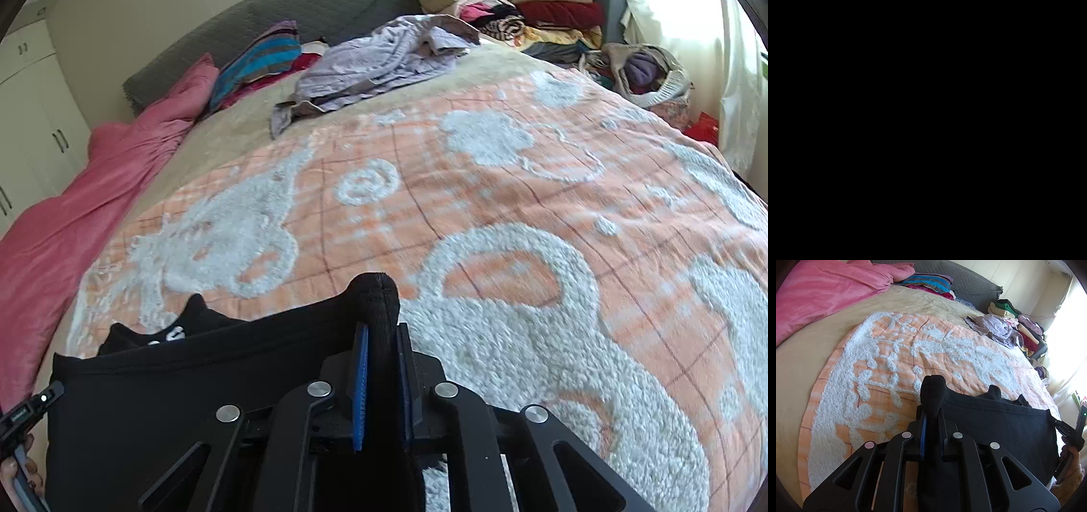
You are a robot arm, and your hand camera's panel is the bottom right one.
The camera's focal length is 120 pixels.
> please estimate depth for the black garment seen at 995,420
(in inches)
Roughly 6.3in
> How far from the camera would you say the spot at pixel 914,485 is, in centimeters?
Roughly 9.2cm
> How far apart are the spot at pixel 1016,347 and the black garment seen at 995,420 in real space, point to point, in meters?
Roughly 0.961m
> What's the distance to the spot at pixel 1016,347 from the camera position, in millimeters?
Roughly 793mm
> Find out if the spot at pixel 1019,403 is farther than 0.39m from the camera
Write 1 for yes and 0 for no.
0
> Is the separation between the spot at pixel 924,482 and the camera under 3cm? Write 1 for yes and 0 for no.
0
